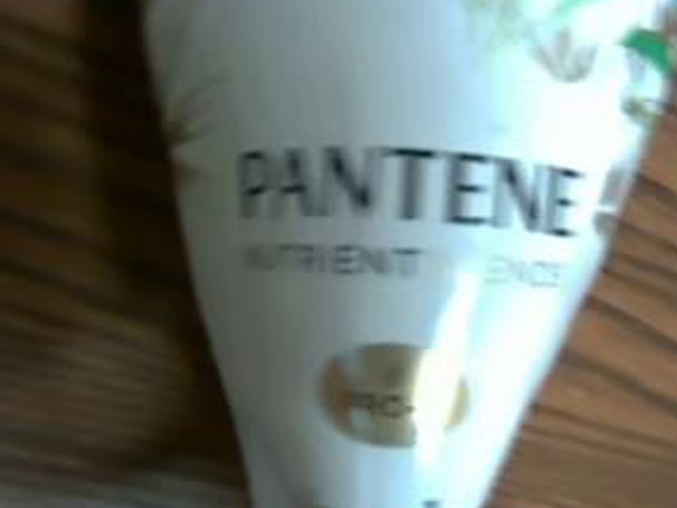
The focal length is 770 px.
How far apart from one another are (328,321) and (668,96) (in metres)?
0.08

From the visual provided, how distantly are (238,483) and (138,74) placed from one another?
58mm

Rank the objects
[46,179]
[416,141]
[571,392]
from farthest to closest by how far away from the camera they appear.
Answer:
[571,392], [46,179], [416,141]

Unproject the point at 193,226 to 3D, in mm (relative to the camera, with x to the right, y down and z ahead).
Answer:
(-15, -3, 81)

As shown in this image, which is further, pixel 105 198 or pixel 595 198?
pixel 105 198

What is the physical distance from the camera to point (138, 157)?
0.329 ft

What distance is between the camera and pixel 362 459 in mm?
70

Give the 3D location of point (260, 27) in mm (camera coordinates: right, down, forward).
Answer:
(-7, -20, 72)

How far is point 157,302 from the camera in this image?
104mm

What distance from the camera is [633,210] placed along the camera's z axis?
126 mm

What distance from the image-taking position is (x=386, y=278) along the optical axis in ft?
0.23

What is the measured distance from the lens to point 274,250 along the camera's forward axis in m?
0.07

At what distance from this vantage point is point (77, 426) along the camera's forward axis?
0.10 metres

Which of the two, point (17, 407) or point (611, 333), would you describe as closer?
point (17, 407)

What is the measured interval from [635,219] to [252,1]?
8.0 centimetres

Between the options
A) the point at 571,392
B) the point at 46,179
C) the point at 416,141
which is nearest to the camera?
the point at 416,141

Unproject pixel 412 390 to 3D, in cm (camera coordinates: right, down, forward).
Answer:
(0.7, 1.3, 7.0)

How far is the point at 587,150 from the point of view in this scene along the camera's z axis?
0.07 meters

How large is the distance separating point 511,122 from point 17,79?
2.34 inches

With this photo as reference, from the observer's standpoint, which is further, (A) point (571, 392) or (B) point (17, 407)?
(A) point (571, 392)

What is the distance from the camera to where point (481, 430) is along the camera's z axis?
0.237ft

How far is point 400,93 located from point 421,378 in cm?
2.6

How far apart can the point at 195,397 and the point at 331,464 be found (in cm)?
4.1
